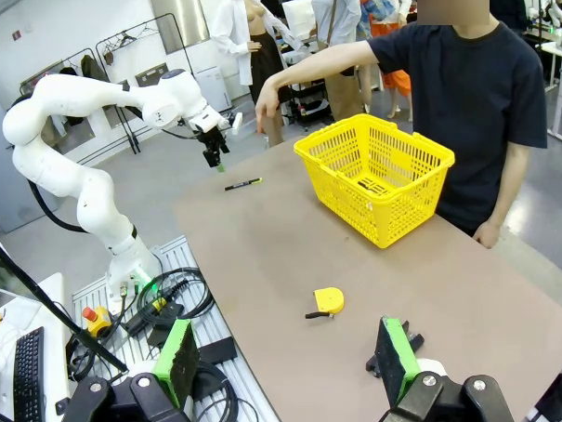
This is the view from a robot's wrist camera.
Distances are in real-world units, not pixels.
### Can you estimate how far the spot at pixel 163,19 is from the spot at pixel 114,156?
2.057 metres

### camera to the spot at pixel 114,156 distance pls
4.490 metres

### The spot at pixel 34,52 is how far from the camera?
2.986 metres

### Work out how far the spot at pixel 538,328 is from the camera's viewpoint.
0.496 metres

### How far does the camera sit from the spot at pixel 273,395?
0.597 metres

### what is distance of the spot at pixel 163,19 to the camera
3.572 metres

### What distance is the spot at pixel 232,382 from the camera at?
0.701 metres

